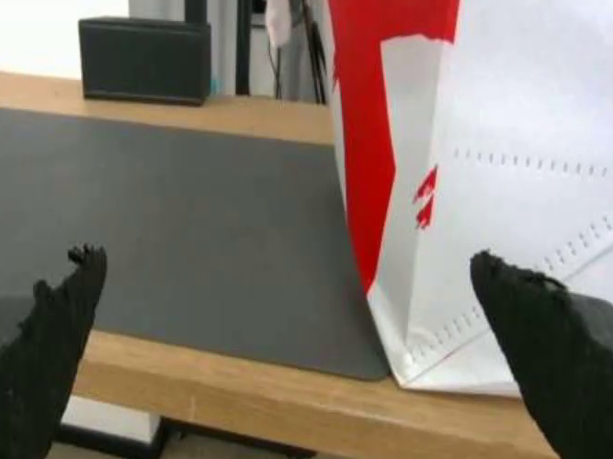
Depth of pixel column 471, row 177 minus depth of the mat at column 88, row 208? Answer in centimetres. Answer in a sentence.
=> My estimate is -18.4 centimeters.
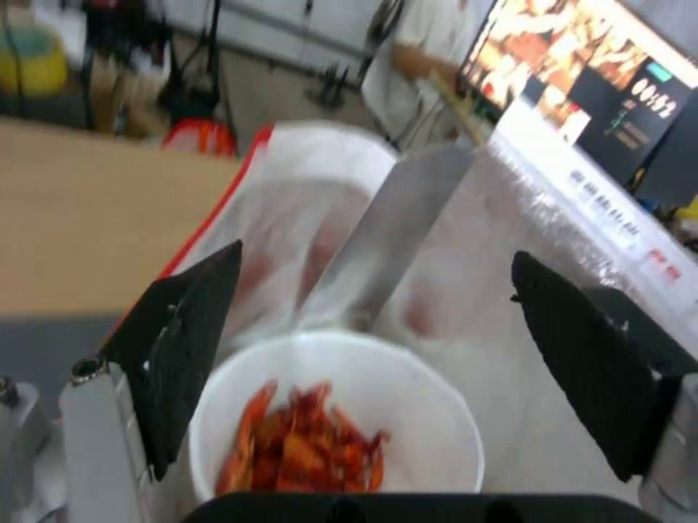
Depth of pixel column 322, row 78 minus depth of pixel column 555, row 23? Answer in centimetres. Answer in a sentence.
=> My estimate is 195.9 centimeters.
